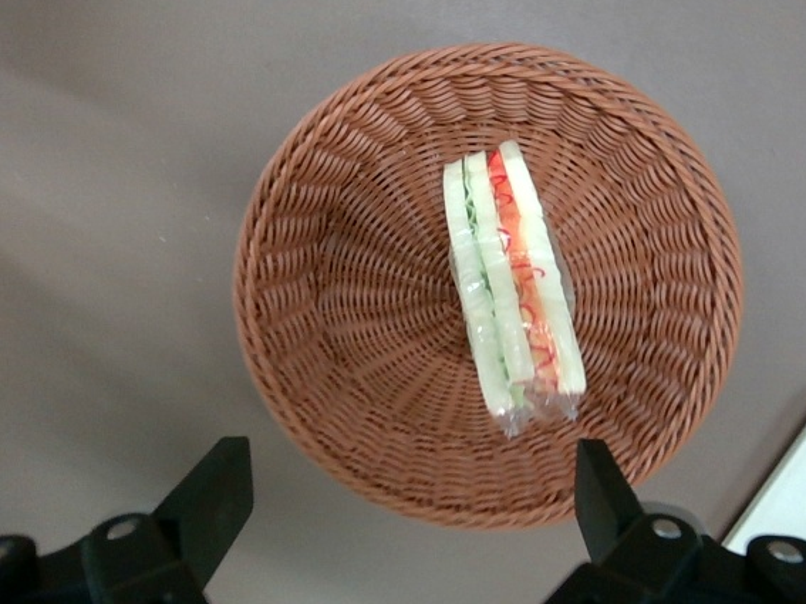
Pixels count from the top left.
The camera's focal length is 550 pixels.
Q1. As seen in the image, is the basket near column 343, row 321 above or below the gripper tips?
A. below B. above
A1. B. above

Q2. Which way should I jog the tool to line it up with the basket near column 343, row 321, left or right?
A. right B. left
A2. B. left

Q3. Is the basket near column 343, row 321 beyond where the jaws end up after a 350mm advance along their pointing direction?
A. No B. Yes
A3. A. No

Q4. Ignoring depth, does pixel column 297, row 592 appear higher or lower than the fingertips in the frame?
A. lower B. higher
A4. A. lower

